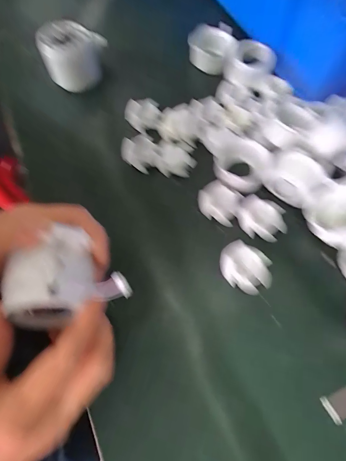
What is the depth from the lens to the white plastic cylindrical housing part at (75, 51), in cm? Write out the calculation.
Edges: (72, 20), (72, 92)
True size across the view: about 9.0 cm
Size in the image = 92 - 20 = 72 px
Focal length: about 270 px
Distance from the camera = focal length * true size / size in the image = 270 * 9.0 / 72 = 33.8 cm
